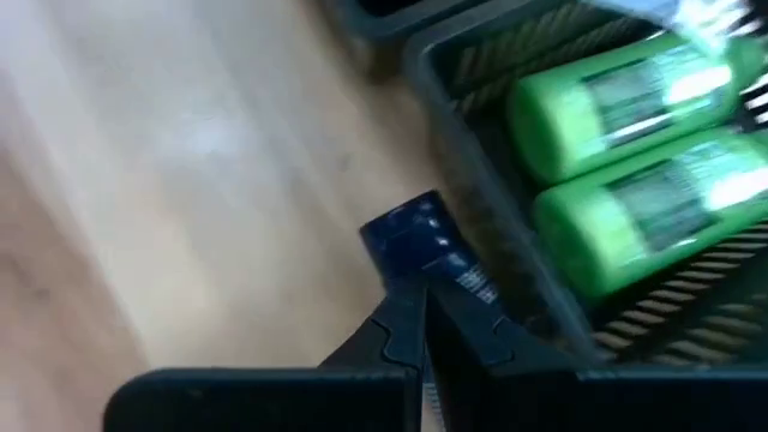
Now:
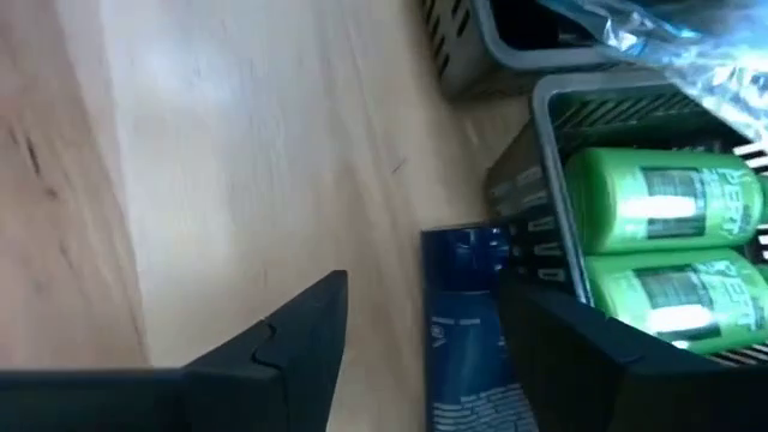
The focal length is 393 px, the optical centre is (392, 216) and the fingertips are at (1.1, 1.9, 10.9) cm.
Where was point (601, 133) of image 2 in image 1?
[525, 62]
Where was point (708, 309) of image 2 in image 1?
[697, 198]
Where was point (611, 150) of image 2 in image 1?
[539, 75]
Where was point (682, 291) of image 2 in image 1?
[664, 189]
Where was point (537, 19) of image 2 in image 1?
out of view
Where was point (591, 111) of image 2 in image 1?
[491, 47]
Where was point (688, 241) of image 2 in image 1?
[659, 136]
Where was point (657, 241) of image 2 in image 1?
[622, 148]
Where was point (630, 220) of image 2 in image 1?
[585, 137]
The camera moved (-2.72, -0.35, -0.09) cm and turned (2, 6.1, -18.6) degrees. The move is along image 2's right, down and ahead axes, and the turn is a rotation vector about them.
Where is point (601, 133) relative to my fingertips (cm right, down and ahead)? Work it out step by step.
In image 1: (525, 62)
Lens distortion: small
With the camera's turn undone = (525, 62) rotated by (-2, -6.1, 18.6) degrees = (517, 124)
Parallax in x = 517 - 601 = -84 px
Pixels from centre = 517 - 392 = 125 px
Depth = (focal length * move right - pixels from centre * move ahead) / parallax = (393 * (-2.72) - 125 * (-0.09)) / (-84) = (-1068.96 - (-11.25)) / (-84) = -1057.71 / (-84) = 12.6 cm
Right of the camera = (x - centre x) * depth / focal length = (601 - 392) * 12.6 / 393 = 6.7 cm
Down from the camera = (y - centre y) * depth / focal length = (133 - 216) * 12.6 / 393 = -2.7 cm
Offset = (right, down, depth) - fingertips = (6.7, -2.7, 12.6) - (1.1, 1.9, 10.9) = (5.6, -4.6, 1.7) cm
Would closing now pinch that exact spot? no
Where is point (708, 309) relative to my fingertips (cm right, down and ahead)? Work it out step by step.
In image 1: (697, 198)
Lens distortion: small
With the camera's turn undone = (697, 198) rotated by (-2, -6.1, 18.6) degrees = (625, 297)
Parallax in x = 625 - 708 = -83 px
Pixels from centre = 625 - 392 = 233 px
Depth = (focal length * move right - pixels from centre * move ahead) / parallax = (393 * (-2.72) - 233 * (-0.09)) / (-83) = (-1068.96 - (-20.97)) / (-83) = -1047.99 / (-83) = 12.6 cm
Right of the camera = (x - centre x) * depth / focal length = (708 - 392) * 12.6 / 393 = 10.1 cm
Down from the camera = (y - centre y) * depth / focal length = (309 - 216) * 12.6 / 393 = 3.0 cm
Offset = (right, down, depth) - fingertips = (10.1, 3.0, 12.6) - (1.1, 1.9, 10.9) = (9.0, 1.1, 1.7) cm
Would closing now pinch that exact spot? no
